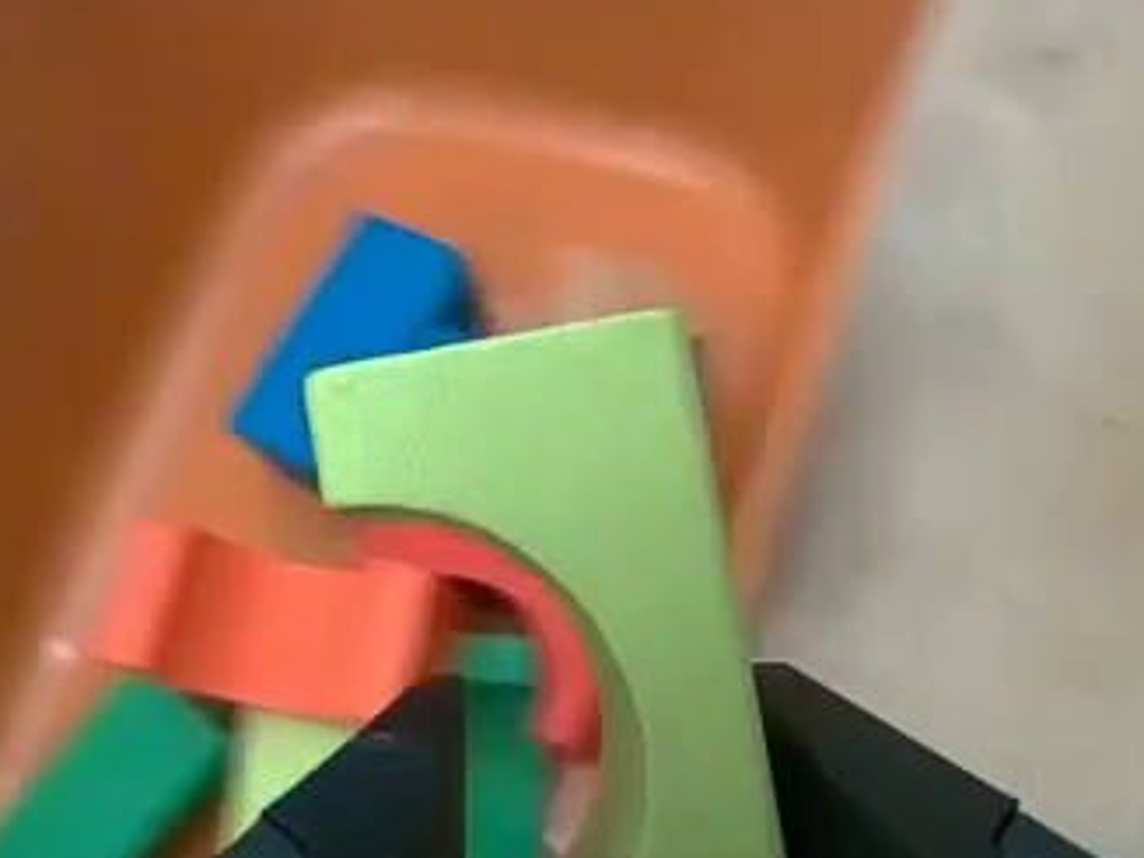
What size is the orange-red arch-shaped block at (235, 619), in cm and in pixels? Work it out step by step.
True size ~ 6.7 cm
Opposite edges: (107, 599), (438, 652)
Size in pixels = sqrt((438 - 107)**2 + (652 - 599)**2) = 335 px
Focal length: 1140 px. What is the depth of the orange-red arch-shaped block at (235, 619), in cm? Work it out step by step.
Depth = focal length * true size / size in pixels = 1140 * 6.7 / 335 = 22.8 cm
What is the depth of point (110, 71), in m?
0.264
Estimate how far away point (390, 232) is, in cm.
26.6
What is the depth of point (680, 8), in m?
0.246
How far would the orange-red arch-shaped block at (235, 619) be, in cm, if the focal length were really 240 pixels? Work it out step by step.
Depth = focal length * true size / size in pixels = 240 * 6.7 / 335 = 4.8 cm
